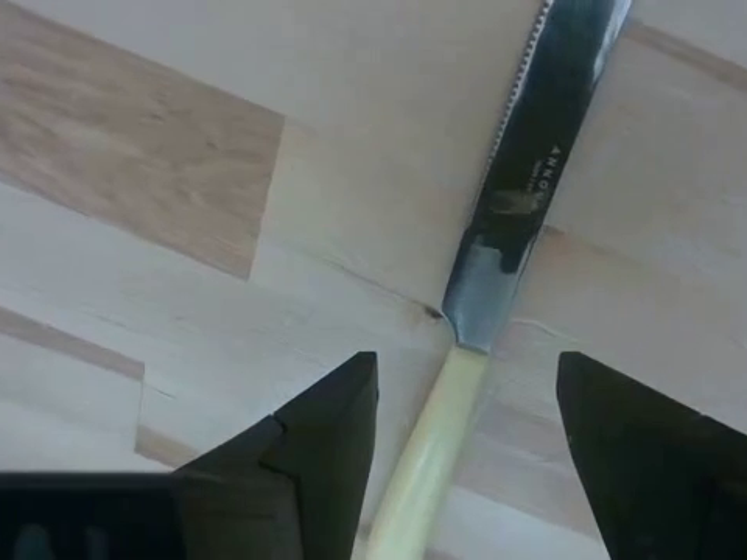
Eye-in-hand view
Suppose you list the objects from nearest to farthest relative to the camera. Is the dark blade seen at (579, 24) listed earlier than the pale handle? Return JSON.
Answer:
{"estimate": "yes"}
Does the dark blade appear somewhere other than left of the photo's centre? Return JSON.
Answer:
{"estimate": "yes"}
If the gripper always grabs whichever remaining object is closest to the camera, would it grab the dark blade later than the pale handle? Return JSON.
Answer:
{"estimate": "no"}
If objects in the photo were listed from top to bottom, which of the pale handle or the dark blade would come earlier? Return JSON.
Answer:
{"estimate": "the dark blade"}
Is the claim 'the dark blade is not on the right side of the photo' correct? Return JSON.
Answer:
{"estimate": "no"}
